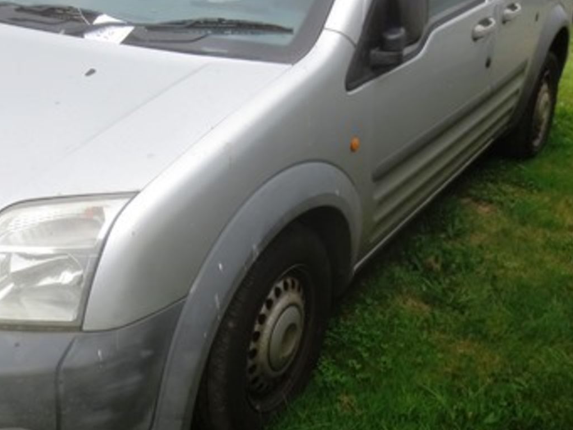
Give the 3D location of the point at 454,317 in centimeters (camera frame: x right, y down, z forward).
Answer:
(68, 41, 323)

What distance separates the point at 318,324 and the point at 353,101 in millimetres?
773

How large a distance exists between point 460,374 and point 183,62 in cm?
156

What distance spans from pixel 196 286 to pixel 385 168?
42.9 inches

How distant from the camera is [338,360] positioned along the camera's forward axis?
2875 millimetres

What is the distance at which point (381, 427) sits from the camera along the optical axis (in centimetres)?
257

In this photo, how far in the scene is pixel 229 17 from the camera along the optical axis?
2383 millimetres

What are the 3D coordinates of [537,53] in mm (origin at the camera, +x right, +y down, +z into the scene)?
(1397, -909, 4292)

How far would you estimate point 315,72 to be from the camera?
2.21m

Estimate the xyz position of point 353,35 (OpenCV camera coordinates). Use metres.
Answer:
(0.21, -0.56, 2.33)

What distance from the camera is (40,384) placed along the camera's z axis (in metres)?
1.73

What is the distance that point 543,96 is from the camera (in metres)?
4.80

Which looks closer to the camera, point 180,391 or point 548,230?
point 180,391

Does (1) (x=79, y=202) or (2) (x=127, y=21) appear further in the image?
(2) (x=127, y=21)

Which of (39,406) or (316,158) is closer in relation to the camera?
(39,406)

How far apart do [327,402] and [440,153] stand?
4.01 ft

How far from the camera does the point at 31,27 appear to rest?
2488 mm

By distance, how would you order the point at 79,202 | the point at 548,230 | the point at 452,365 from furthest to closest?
the point at 548,230 > the point at 452,365 > the point at 79,202

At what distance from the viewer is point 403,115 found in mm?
2769

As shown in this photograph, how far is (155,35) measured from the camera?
92.7 inches

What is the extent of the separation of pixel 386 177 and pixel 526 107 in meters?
2.01

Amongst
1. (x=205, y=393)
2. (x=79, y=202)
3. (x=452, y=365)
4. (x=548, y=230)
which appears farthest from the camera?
(x=548, y=230)

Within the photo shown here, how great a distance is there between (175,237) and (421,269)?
195cm
